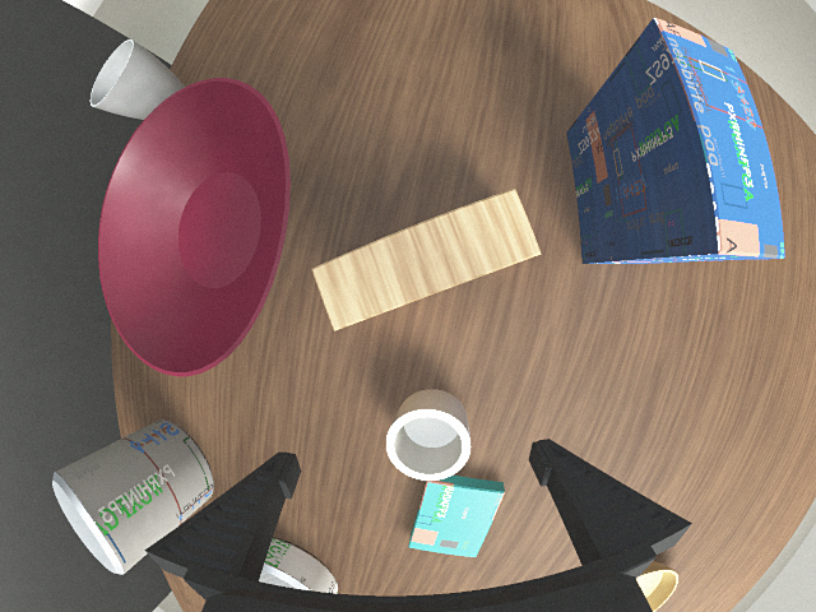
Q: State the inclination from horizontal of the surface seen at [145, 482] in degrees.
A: 90
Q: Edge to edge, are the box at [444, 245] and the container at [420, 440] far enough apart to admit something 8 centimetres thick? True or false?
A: False.
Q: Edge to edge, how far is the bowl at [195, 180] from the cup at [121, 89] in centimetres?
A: 3
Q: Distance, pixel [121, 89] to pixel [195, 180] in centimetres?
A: 8
